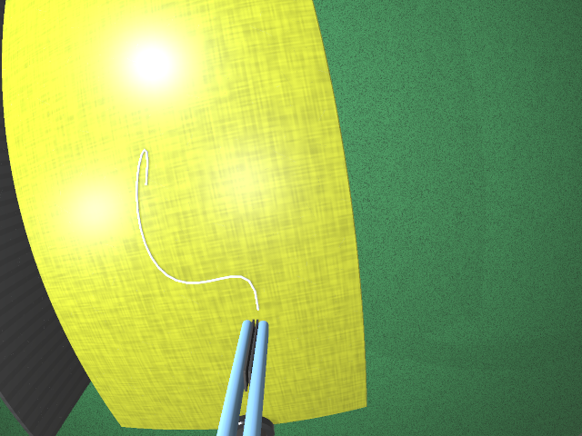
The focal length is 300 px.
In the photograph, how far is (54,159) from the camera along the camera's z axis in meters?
0.355

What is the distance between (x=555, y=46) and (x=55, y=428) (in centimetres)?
254.0

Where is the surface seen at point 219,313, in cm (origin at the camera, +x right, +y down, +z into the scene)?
(-10.7, 14.5, 42.9)

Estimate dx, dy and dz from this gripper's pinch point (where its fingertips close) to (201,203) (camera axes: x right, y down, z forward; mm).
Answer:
(-106, -64, 277)

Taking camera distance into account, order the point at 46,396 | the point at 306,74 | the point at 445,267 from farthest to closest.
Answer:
the point at 445,267, the point at 46,396, the point at 306,74

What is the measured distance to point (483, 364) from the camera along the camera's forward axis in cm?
136.9

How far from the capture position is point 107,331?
1.392 ft

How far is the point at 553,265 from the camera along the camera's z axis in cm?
126.8

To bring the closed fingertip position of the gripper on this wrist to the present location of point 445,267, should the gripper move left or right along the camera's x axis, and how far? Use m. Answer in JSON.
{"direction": "right", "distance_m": 0.691}

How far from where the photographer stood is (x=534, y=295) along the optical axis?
4.254 feet

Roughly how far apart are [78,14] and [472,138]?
4.358 ft

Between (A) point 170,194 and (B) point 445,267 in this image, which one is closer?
(A) point 170,194

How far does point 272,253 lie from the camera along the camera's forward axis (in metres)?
0.414

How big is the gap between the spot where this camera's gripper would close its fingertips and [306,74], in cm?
34.4

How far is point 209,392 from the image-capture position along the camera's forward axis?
18.31 inches

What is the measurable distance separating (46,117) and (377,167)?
1010 millimetres

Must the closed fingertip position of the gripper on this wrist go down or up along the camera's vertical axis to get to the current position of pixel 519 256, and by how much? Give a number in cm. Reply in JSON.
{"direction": "down", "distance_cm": 15.2}

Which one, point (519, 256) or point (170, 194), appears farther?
point (519, 256)

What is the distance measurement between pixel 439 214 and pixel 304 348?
3.027ft

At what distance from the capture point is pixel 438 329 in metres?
1.262

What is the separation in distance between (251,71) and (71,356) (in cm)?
83.0

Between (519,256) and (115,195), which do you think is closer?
(115,195)

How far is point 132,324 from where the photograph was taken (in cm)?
42.4

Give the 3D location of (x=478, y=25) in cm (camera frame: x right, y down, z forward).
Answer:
(84.4, -84.8, 95.8)

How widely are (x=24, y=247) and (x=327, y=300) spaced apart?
71.5cm

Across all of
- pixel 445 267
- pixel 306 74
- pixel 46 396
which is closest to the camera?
pixel 306 74

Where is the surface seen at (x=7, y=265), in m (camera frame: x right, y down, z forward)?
(-0.643, 0.110, 0.459)
